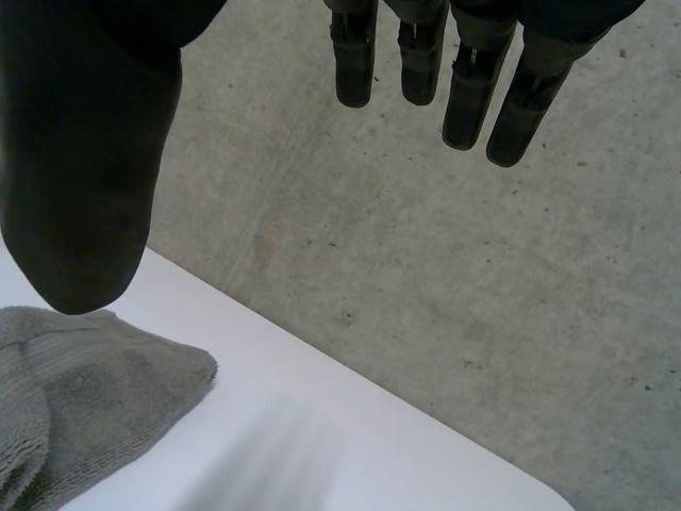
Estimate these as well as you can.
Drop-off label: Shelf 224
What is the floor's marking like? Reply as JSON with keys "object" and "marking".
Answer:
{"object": "floor", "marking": "mottled with small dark specks"}
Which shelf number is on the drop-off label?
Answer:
Shelf 224
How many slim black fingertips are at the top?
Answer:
Four
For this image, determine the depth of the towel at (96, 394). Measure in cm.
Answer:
Approx. 39.0 cm.
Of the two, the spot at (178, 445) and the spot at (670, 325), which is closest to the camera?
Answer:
The spot at (178, 445).
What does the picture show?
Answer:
A black robotic hand hangs over a white surface with a grey cloth on it, with a speckled grey floor beyond.
